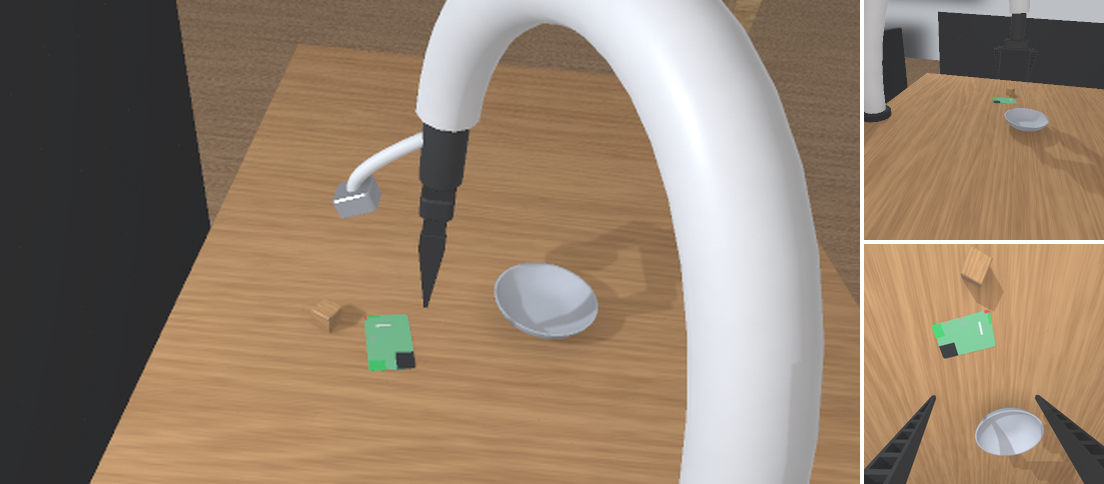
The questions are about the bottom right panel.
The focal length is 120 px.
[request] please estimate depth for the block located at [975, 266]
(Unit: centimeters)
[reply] 12.8
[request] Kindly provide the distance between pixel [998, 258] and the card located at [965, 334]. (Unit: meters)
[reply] 0.099
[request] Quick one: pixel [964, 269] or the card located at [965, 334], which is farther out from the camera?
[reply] card located at [965, 334]
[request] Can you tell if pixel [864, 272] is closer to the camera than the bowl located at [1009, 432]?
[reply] Yes
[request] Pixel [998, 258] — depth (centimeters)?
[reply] 14.8
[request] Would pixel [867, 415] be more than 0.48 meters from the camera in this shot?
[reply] No
